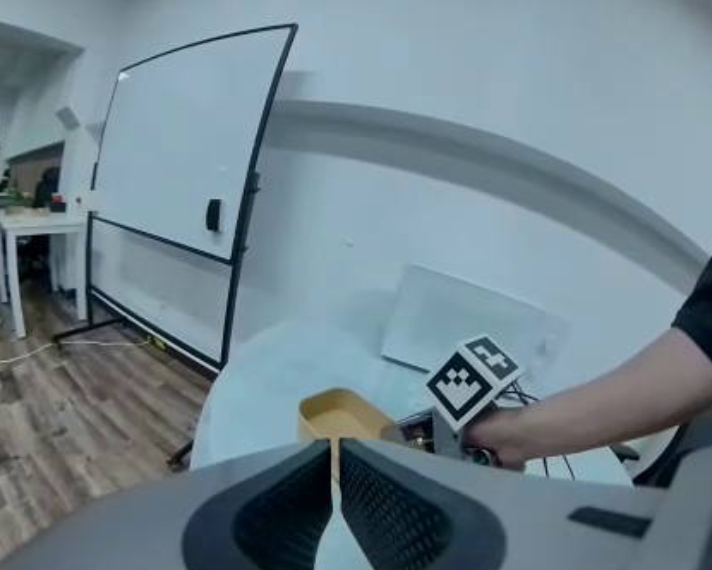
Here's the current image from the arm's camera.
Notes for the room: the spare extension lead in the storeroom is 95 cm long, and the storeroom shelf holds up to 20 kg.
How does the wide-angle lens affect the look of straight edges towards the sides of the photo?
They look curved
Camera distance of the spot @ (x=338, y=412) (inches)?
Depth: 15.5 in.
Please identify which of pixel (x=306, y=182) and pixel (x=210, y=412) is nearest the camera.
Pixel (x=210, y=412), I think.
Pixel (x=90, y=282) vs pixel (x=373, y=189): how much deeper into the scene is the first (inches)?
I'd say 6.5 in.
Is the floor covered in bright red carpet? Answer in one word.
No
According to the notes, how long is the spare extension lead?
95 cm
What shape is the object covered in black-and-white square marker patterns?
It is a cube.
